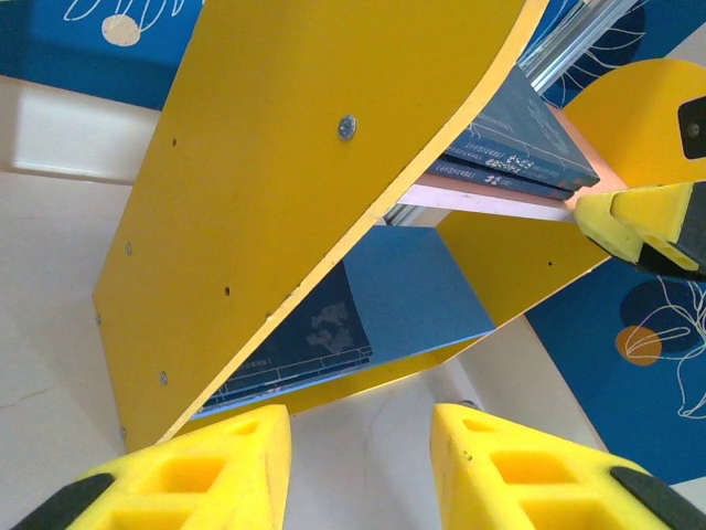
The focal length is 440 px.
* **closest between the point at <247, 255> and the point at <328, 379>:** the point at <247, 255>
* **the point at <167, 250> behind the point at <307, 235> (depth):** 12.1 centimeters
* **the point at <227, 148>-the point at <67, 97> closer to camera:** the point at <227, 148>
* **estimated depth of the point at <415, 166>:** 16.7 centimeters
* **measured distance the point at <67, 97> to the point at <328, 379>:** 42.6 centimeters
